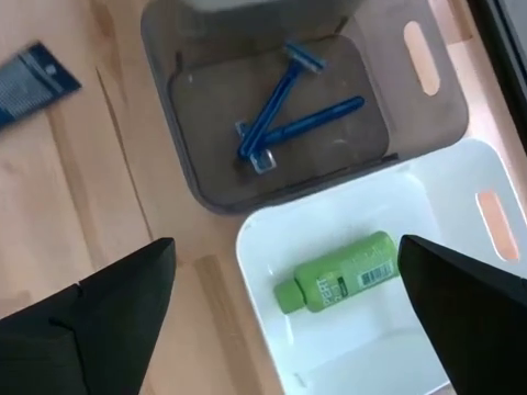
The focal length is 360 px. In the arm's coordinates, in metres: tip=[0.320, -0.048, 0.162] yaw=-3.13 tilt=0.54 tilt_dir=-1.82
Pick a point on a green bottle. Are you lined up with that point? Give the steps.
Green bottle: at (339, 279)
Going straight down, the gripper lands at: (241, 255)
Offset right in the picture ≈ 0.071 m
Offset up in the picture ≈ -0.017 m
Picture right, in the arm's axes = (cos(yaw), sin(yaw)) = (cos(-3.13), sin(-3.13)) = (-1.000, -0.012)
Picture up, in the arm's axes = (-sin(yaw), cos(yaw)) = (0.012, -1.000)
Move = offset right * picture right + offset up * picture up = 0.071 * (-1.000, -0.012) + (-0.017) * (0.012, -1.000) = (-0.071, 0.016) m
Goal = tip + move = (0.320, -0.048) + (-0.071, 0.016) = (0.249, -0.032) m
Distance to move = sqrt((-0.071)^2 + 0.016^2) = 0.073 m
Lined up (within 0.02 m)? 0.073 >= 0.02, so no
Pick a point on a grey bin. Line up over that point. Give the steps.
Grey bin: at (439, 110)
Going straight down, the gripper lands at: (241, 255)
Offset right in the picture ≈ 0.139 m
Offset up in the picture ≈ 0.106 m
Picture right, in the arm's axes = (cos(yaw), sin(yaw)) = (cos(-3.13), sin(-3.13)) = (-1.000, -0.012)
Picture up, in the arm's axes = (-sin(yaw), cos(yaw)) = (0.012, -1.000)
Move = offset right * picture right + offset up * picture up = 0.139 * (-1.000, -0.012) + 0.106 * (0.012, -1.000) = (-0.138, -0.108) m
Goal = tip + move = (0.320, -0.048) + (-0.138, -0.108) = (0.182, -0.156) m
Distance to move = sqrt((-0.138)^2 + (-0.108)^2) = 0.175 m
Lined up before the move (within 0.02 m)? 0.175 >= 0.02, so no
